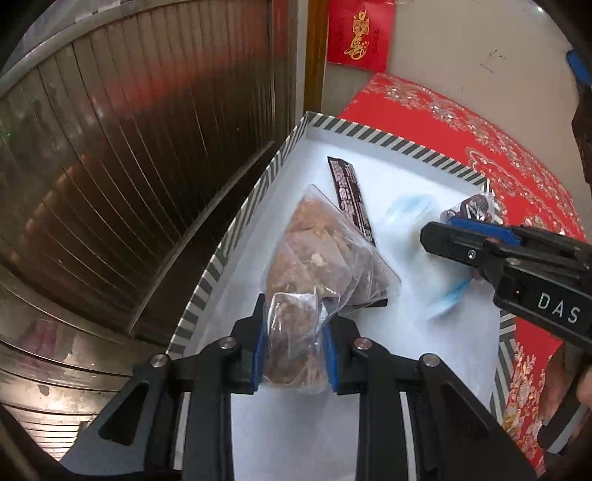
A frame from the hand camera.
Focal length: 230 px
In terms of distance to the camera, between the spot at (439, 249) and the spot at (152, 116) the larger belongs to the spot at (152, 116).
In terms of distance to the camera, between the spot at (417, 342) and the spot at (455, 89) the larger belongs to the spot at (455, 89).
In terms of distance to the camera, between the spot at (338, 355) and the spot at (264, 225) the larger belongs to the spot at (264, 225).
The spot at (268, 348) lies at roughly 8.9 cm from the camera.
